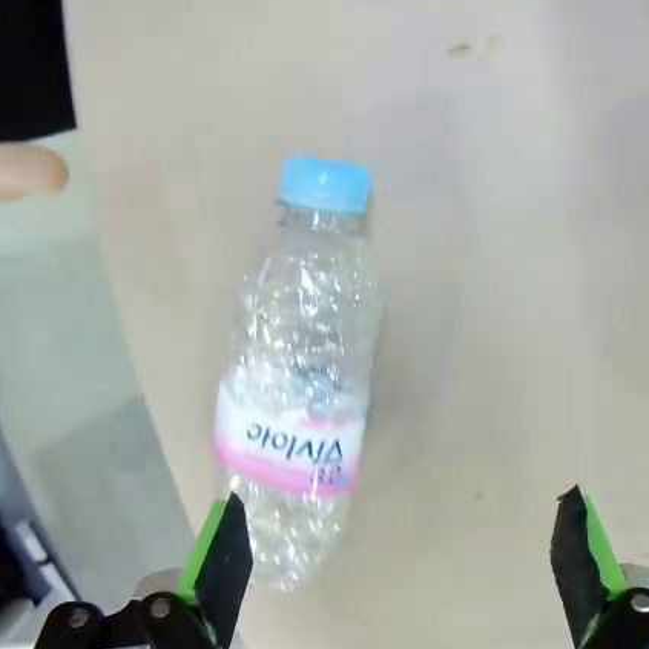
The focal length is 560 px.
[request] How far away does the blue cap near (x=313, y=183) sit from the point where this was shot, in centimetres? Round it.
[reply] Around 18 centimetres.
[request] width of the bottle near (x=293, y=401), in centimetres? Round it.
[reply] My estimate is 5 centimetres.
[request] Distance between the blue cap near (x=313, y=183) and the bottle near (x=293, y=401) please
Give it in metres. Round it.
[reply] Around 0.07 metres, point to point.
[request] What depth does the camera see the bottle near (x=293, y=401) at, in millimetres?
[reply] 190 millimetres from the camera.
